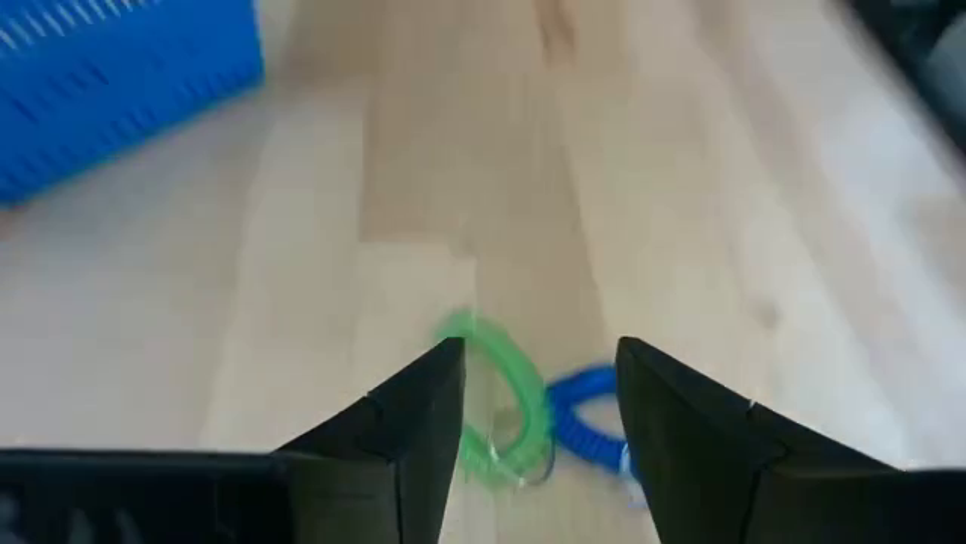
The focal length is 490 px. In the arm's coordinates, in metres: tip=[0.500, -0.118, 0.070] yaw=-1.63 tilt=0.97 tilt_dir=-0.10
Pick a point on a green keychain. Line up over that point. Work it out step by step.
Green keychain: at (495, 399)
Going straight down, the gripper lands at: (508, 448)
Offset right in the picture ~ -0.005 m
Offset up in the picture ~ 0.016 m
Picture right, in the arm's axes = (cos(yaw), sin(yaw)) = (cos(-1.63), sin(-1.63)) = (-0.059, -0.998)
Picture up, in the arm's axes = (-sin(yaw), cos(yaw)) = (0.998, -0.059)
Move = offset right * picture right + offset up * picture up = -0.005 * (-0.059, -0.998) + 0.016 * (0.998, -0.059) = (0.016, 0.004) m
New position = tip + move = (0.500, -0.118) + (0.016, 0.004) = (0.516, -0.114) m
Distance to move = sqrt(0.016**2 + 0.004**2) = 0.016 m
Already lined up (within 0.02 m)? 0.016 < 0.02, so yes
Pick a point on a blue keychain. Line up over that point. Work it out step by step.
Blue keychain: at (589, 425)
Going straight down, the gripper lands at: (508, 448)
Offset right in the picture ~ 0.027 m
Offset up in the picture ~ 0.007 m
Picture right, in the arm's axes = (cos(yaw), sin(yaw)) = (cos(-1.63), sin(-1.63)) = (-0.059, -0.998)
Picture up, in the arm's axes = (-sin(yaw), cos(yaw)) = (0.998, -0.059)
Move = offset right * picture right + offset up * picture up = 0.027 * (-0.059, -0.998) + 0.007 * (0.998, -0.059) = (0.005, -0.027) m
New position = tip + move = (0.500, -0.118) + (0.005, -0.027) = (0.505, -0.145) m
Distance to move = sqrt(0.005**2 + (-0.027)**2) = 0.027 m
Already lined up (within 0.02 m)? 0.027 >= 0.02, so no
